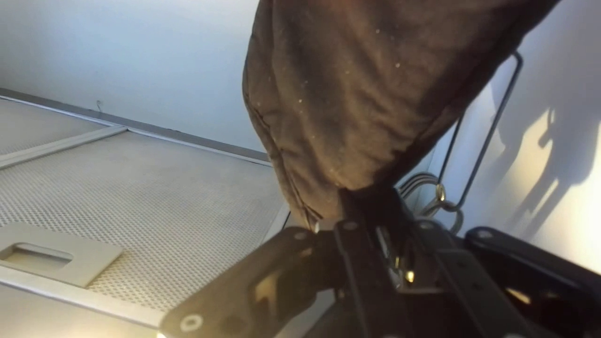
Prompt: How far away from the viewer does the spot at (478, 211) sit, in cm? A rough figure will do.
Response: around 29cm

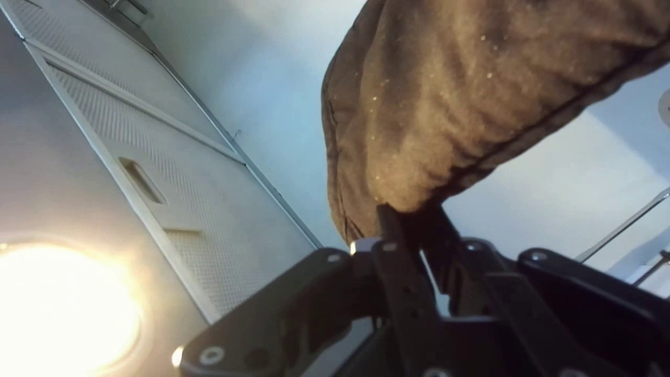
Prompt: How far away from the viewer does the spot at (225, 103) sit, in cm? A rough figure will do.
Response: around 62cm

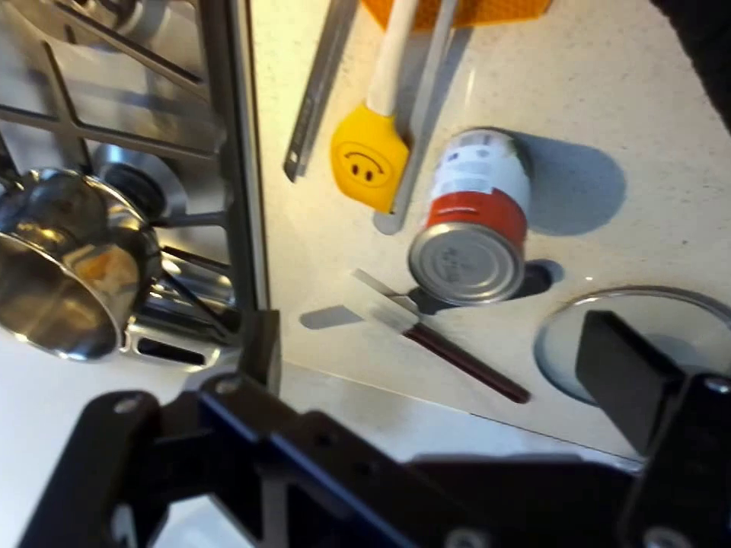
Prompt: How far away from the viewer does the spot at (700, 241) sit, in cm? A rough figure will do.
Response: around 43cm

